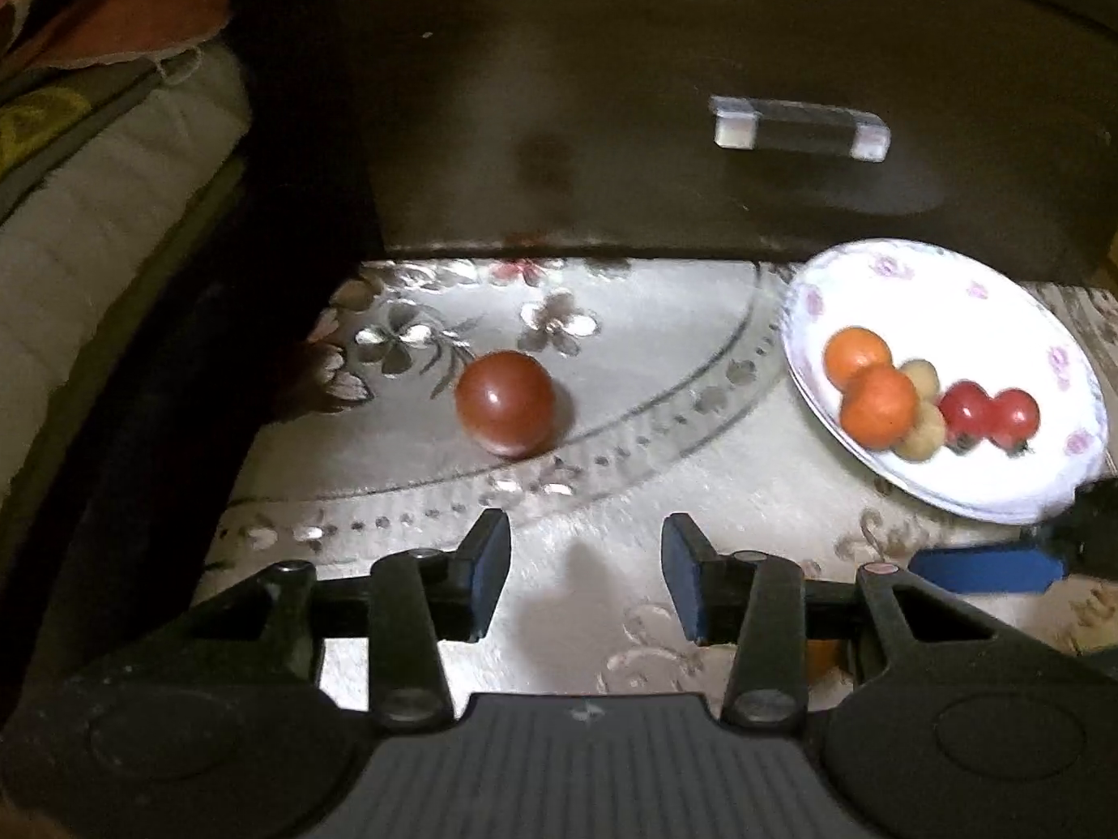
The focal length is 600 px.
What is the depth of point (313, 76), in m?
0.251
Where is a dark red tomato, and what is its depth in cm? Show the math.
Position in the image: (506, 403)
Endpoints: (479, 357), (538, 454)
Size in pixels = sqrt((538 - 479)^2 + (454 - 357)^2) = 114 px
Physical size: about 4.6 cm
Depth = focal length * physical size / size in pixels = 600 * 4.6 / 114 = 24.2 cm
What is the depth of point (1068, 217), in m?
0.288
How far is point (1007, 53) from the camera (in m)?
0.222
